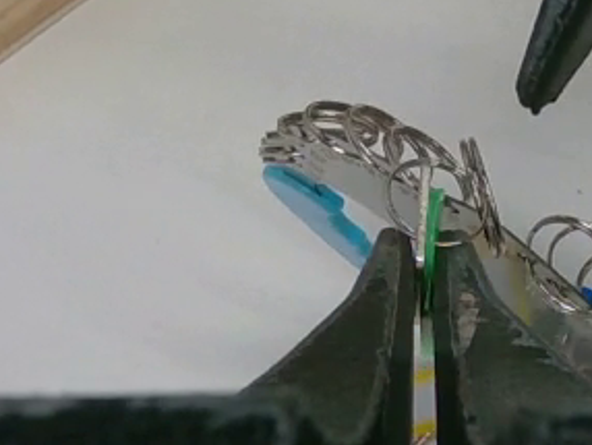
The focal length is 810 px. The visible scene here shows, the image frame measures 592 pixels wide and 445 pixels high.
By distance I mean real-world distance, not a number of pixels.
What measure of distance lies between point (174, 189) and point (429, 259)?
0.267m

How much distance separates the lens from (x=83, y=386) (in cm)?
35.5

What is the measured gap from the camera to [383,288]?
0.111 meters

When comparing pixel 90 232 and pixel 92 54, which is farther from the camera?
pixel 92 54

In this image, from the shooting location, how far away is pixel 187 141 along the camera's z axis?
1.277ft

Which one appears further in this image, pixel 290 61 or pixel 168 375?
pixel 290 61

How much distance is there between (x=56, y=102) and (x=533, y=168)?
0.243 meters

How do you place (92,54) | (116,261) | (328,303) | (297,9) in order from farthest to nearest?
(92,54) → (297,9) → (116,261) → (328,303)

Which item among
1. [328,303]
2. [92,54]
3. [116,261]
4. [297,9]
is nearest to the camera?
[328,303]

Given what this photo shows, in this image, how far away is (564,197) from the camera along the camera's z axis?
12.38 inches

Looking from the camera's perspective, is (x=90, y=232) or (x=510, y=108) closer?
(x=510, y=108)

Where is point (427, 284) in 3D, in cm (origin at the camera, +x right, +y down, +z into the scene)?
(1.9, 0.9, 11.7)

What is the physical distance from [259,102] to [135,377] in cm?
13.2

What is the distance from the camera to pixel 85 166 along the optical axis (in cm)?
40.3

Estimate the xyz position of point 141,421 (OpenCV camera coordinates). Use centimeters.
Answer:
(-0.6, 0.8, 3.6)

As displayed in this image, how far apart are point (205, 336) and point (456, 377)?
26.9 cm

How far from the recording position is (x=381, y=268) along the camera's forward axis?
12.1 centimetres

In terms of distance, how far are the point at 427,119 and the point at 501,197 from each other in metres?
0.052

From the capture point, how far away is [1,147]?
0.426 meters

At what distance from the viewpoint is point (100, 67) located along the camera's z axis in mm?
428

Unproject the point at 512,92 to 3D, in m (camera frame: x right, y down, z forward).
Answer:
(0.094, -0.057, 0.342)

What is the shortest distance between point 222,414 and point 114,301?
1.116ft

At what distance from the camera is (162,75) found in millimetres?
412
